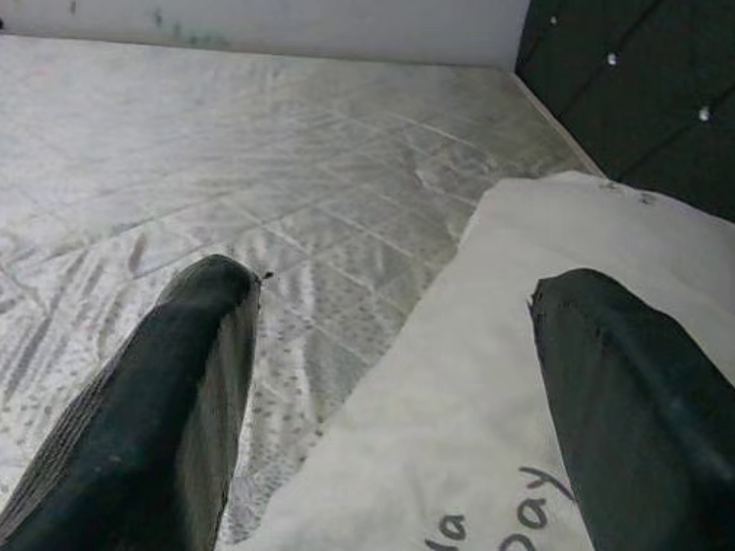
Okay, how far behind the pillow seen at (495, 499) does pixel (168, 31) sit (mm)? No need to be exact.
911 millimeters
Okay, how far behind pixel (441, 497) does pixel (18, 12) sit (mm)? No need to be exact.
860 millimeters
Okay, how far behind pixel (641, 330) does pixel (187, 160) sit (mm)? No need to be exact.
784 millimeters
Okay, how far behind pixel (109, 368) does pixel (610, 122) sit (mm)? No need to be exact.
891 millimeters
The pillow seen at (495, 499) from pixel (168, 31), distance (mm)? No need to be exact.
1226 millimeters
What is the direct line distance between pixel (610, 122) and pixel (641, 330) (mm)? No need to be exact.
983 millimeters
